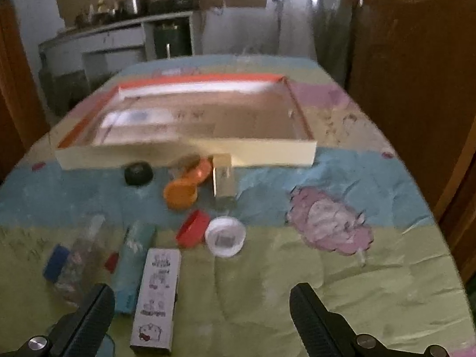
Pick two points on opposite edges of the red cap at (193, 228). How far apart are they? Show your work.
True size ~ 3.1 cm
Opposite edges: (183, 247), (203, 212)
Size in pixels = sqrt((203 - 183)**2 + (247 - 212)**2) = 40 px
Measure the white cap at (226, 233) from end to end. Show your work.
True size ~ 3.3 cm
Opposite edges: (215, 255), (234, 218)
Size in pixels = sqrt((234 - 215)**2 + (255 - 218)**2) = 42 px
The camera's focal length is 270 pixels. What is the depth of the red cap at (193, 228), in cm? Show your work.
Distance from the camera = focal length * true size / size in pixels = 270 * 3.1 / 40 = 20.9 cm
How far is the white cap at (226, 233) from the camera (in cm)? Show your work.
Distance from the camera = focal length * true size / size in pixels = 270 * 3.3 / 42 = 21.2 cm
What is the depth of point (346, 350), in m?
0.067
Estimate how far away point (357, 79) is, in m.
0.937
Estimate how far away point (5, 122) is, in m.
0.313
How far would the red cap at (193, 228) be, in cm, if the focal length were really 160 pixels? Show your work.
Distance from the camera = focal length * true size / size in pixels = 160 * 3.1 / 40 = 12.4 cm
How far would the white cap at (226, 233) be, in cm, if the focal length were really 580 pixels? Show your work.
Distance from the camera = focal length * true size / size in pixels = 580 * 3.3 / 42 = 45.6 cm
